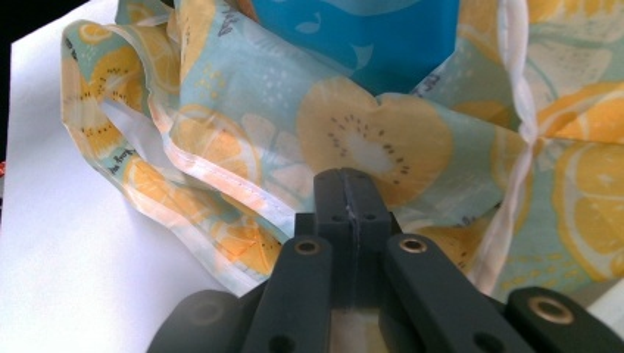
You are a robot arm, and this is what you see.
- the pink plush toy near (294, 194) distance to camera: Can't see any pink plush toy
- cloth bag (x, y): (368, 140)
- farther object (pixel (90, 309) | pixel (508, 277)): Pixel (90, 309)
- pixel (461, 225) camera depth: 9.3 centimeters
